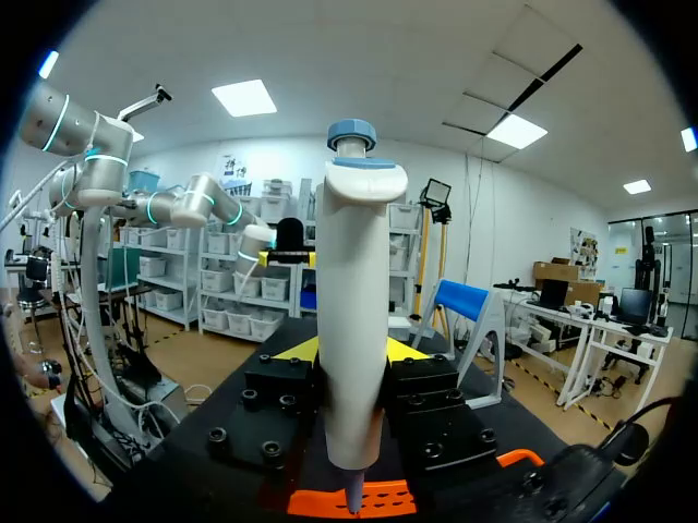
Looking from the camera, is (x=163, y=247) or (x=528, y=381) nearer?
(x=528, y=381)

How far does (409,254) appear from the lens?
101.23 inches

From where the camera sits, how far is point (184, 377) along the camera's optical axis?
1.27 metres

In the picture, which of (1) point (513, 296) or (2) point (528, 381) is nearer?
(2) point (528, 381)

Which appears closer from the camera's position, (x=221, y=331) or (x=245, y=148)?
(x=221, y=331)

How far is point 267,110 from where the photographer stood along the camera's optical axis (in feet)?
6.87

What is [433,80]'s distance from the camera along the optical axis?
1.49m

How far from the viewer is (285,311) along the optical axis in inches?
97.58

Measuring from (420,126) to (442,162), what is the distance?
2.126 ft

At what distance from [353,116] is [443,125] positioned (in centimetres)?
103.5

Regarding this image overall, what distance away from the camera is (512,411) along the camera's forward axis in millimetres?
325

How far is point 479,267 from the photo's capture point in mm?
2737

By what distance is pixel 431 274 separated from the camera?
268.4cm

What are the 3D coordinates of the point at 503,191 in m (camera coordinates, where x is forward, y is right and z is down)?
(2.767, 2.187, -0.936)

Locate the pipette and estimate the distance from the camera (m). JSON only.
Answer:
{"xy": [351, 272], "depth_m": 0.074}

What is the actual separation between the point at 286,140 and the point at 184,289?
230.0 centimetres

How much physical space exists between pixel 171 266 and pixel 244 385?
3306 mm

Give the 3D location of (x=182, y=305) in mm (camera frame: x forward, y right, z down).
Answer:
(2533, -2413, 713)
